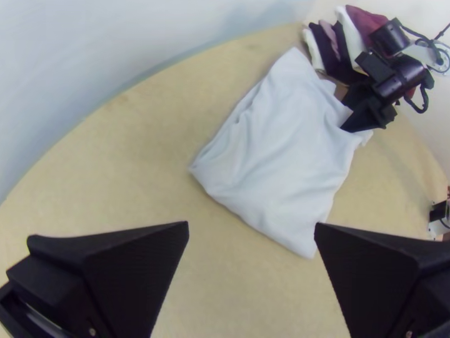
Q1. Determine the physical width of the white cloth at (270, 167). Tell me briefly.
A1. Measured across, the white cloth at (270, 167) comes to 0.204 meters.

Q2. Checking: how far is the white cloth at (270, 167) from my camera right now? Tell me briefly.
A2. In camera coordinates, the white cloth at (270, 167) has a depth of 0.305 meters.

